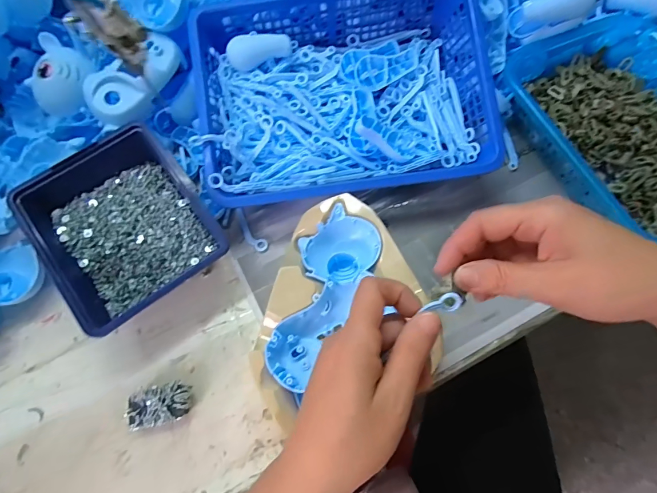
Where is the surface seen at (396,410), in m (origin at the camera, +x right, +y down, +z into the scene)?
(0.037, 0.090, 0.200)

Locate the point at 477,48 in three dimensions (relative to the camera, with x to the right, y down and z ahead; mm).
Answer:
(149, -197, 364)

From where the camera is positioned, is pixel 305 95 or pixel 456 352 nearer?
pixel 456 352

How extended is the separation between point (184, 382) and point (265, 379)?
96 mm

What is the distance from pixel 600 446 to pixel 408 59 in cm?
102.9

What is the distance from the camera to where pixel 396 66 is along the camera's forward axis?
39.6 cm

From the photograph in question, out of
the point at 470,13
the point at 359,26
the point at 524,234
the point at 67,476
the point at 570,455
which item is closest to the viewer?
the point at 524,234

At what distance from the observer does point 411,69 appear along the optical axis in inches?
15.58

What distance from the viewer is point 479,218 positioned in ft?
0.748

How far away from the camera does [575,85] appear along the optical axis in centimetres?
40.8

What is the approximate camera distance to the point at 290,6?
0.384m

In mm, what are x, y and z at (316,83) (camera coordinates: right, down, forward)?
(-13, -182, 408)

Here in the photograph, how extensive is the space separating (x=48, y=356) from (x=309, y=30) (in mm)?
439

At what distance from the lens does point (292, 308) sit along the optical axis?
1.035ft

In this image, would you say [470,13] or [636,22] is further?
[636,22]

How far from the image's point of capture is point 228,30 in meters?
0.395

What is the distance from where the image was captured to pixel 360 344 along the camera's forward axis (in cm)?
20.9

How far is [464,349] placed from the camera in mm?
341

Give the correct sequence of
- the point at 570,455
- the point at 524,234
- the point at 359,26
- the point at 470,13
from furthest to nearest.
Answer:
1. the point at 570,455
2. the point at 359,26
3. the point at 470,13
4. the point at 524,234

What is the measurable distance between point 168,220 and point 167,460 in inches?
8.70

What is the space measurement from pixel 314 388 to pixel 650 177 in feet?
1.316

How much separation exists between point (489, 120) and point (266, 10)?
0.258 meters
